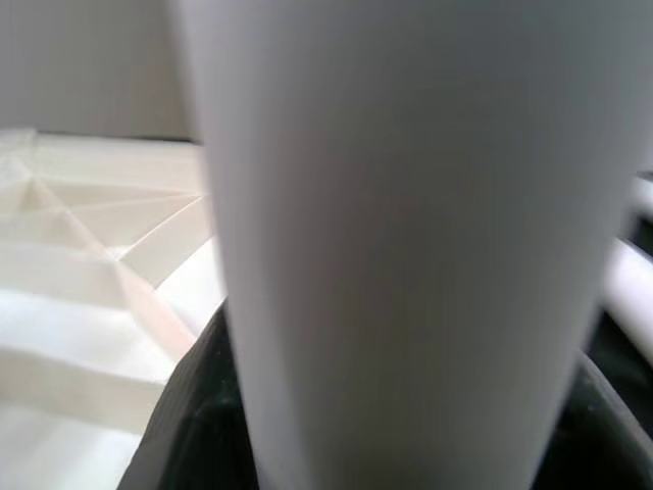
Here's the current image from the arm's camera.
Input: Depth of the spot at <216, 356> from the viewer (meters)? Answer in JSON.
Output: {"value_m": 0.066}
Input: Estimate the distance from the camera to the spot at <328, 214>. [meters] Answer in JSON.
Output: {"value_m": 0.049}
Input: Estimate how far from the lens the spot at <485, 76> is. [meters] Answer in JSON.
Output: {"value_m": 0.043}
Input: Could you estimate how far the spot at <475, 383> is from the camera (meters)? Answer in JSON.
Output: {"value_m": 0.057}
